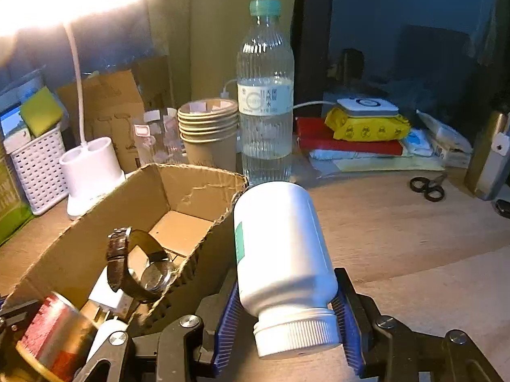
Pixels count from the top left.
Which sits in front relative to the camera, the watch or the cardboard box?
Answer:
watch
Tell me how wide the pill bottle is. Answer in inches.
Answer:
1.5
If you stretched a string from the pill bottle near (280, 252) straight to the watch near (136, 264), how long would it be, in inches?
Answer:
7.7
